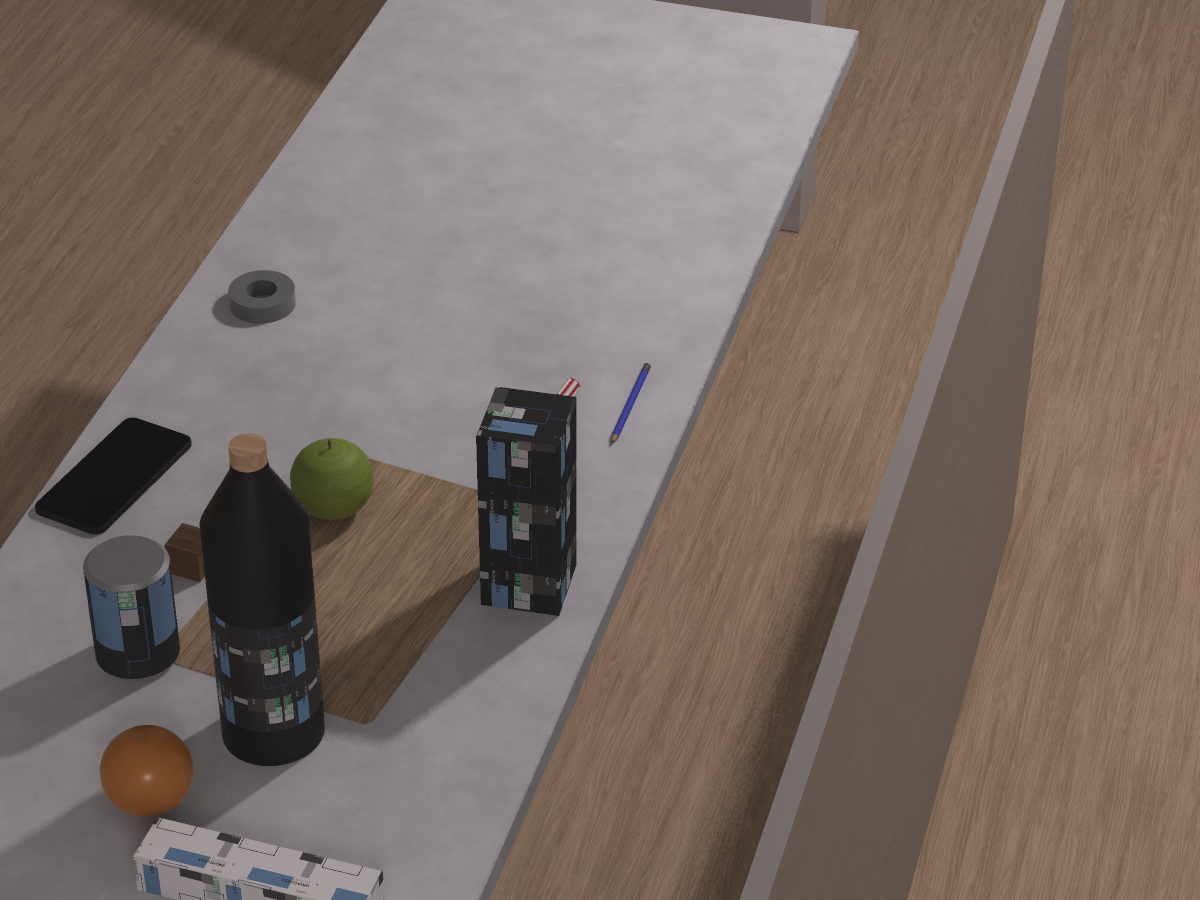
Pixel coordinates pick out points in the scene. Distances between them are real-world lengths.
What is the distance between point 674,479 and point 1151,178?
1.06m

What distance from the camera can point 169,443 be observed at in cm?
276.2

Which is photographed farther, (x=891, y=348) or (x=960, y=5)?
(x=960, y=5)

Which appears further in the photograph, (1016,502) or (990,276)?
(1016,502)

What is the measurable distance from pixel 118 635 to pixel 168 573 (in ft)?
0.23

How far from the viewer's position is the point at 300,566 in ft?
7.60

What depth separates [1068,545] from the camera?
3.76 meters

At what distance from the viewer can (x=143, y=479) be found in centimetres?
271.9

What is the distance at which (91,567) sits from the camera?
2460 mm

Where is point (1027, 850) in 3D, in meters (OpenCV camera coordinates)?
(0.495, 0.464, 3.325)

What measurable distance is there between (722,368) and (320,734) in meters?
1.70

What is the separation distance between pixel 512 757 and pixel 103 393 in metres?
1.72

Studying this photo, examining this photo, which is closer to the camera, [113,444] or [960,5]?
[113,444]

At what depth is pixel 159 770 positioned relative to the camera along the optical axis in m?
2.34

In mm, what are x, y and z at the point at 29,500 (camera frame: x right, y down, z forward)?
(-759, 67, 3820)

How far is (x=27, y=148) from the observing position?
14.780 feet

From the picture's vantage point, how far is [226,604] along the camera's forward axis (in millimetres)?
2324

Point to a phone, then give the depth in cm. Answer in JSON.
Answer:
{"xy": [113, 475], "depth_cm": 272.3}

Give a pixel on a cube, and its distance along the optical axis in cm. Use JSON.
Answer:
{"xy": [186, 553], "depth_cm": 259.9}
